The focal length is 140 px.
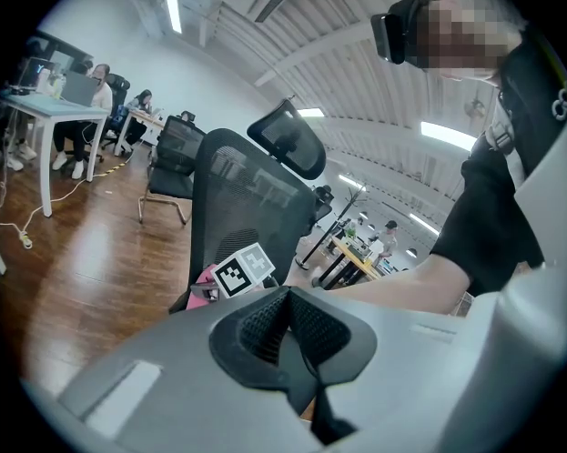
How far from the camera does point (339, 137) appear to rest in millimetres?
3335

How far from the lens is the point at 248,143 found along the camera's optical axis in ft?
1.08

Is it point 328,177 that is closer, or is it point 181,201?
point 181,201

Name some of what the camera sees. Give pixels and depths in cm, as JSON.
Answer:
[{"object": "headrest", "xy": [289, 139], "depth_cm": 40.1}]

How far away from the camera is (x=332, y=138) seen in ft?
11.94

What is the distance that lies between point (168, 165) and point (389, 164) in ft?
14.35

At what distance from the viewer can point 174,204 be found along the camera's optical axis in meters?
1.49

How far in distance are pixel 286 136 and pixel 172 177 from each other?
132.8 cm

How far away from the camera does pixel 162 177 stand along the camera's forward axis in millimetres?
980

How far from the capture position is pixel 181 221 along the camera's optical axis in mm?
1382

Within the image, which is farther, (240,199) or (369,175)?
(369,175)

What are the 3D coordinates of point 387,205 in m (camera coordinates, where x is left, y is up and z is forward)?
(-3.521, 0.711, 3.978)

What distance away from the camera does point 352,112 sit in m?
2.13

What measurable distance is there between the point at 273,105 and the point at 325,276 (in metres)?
4.37

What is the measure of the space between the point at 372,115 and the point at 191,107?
149.57 inches

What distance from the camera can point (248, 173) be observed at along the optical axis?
358 millimetres

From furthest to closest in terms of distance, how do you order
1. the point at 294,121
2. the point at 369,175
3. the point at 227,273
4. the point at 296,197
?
the point at 369,175 → the point at 296,197 → the point at 294,121 → the point at 227,273

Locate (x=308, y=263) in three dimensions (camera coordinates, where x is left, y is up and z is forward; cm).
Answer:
(-44.7, -67.6, 245.2)
